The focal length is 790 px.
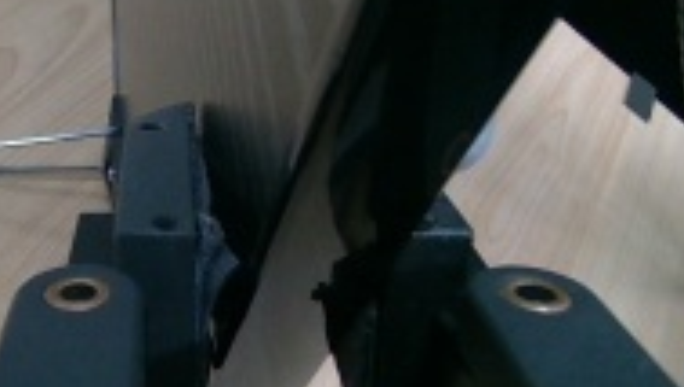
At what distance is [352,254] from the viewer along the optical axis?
8.0 cm

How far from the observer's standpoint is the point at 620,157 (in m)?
0.544

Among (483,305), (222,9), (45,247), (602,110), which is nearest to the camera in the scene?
(483,305)

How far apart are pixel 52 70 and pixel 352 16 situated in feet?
0.966

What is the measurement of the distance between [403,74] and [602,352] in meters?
0.032

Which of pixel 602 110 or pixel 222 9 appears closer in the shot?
pixel 222 9

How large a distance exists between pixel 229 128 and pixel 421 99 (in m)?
0.042

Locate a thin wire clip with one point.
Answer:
(12,153)

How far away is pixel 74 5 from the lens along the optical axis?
1.158 ft

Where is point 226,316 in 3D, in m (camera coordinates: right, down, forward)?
(-0.014, 0.015, 0.094)

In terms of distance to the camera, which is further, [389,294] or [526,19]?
[389,294]

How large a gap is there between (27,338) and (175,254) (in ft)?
0.067

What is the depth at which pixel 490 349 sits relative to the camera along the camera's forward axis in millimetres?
78

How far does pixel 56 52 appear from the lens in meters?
0.333

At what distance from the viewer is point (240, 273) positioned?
9.0 centimetres

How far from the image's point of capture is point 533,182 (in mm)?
477

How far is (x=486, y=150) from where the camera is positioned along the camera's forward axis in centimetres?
47.0

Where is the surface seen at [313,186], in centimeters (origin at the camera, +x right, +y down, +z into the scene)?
(-0.3, -0.1, 7.5)
